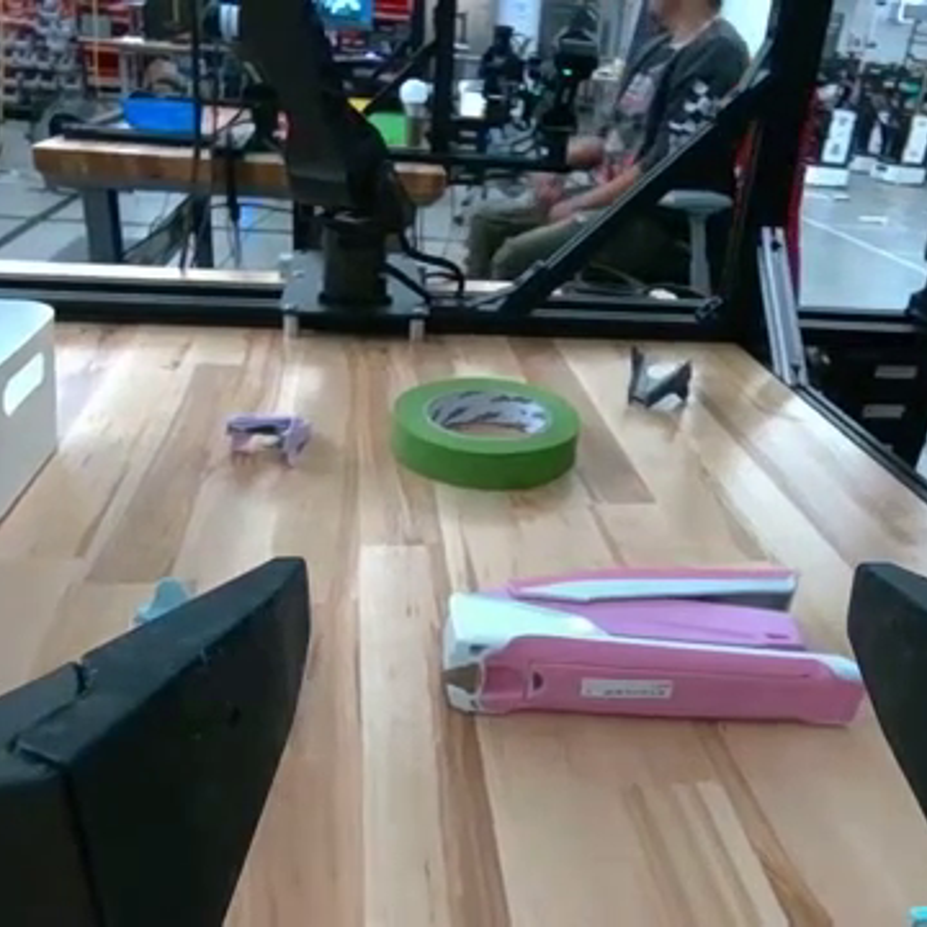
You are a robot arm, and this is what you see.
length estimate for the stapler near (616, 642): 15.3 centimetres
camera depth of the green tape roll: 50.6 centimetres
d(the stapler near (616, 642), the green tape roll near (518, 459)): 19.5 centimetres
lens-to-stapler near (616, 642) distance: 33.0 centimetres
